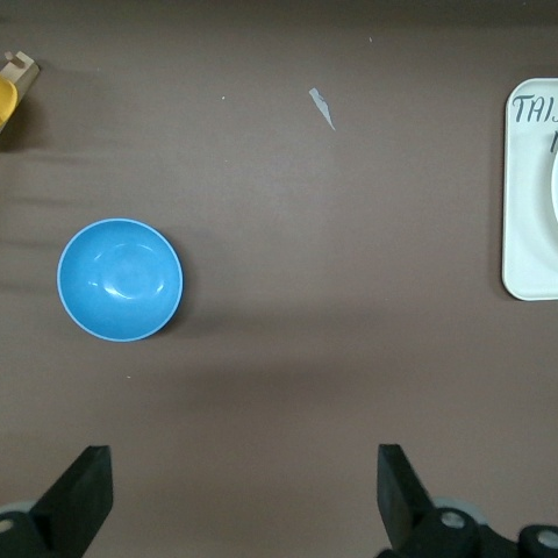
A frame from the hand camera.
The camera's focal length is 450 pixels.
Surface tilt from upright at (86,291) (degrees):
44°
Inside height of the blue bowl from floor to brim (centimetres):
3.7 centimeters
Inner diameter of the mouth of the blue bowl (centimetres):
12.4 centimeters
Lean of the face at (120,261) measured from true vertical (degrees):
78°
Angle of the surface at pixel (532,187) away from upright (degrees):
89°
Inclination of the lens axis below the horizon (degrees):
84°
